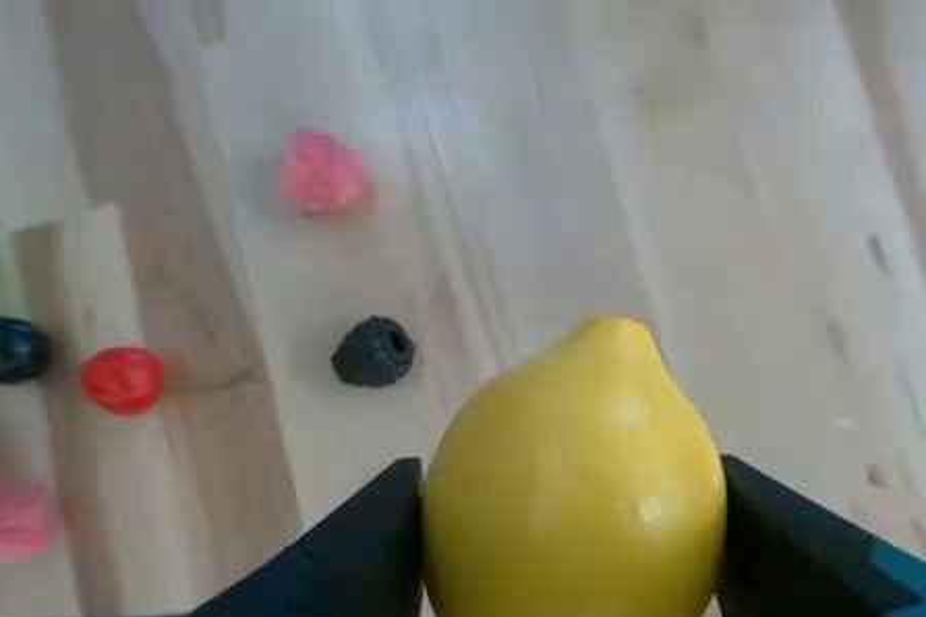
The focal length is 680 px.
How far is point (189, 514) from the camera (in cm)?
23.5
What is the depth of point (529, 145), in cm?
23.3
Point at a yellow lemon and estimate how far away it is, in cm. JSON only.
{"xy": [574, 483], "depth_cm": 8.2}
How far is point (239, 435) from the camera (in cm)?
23.5
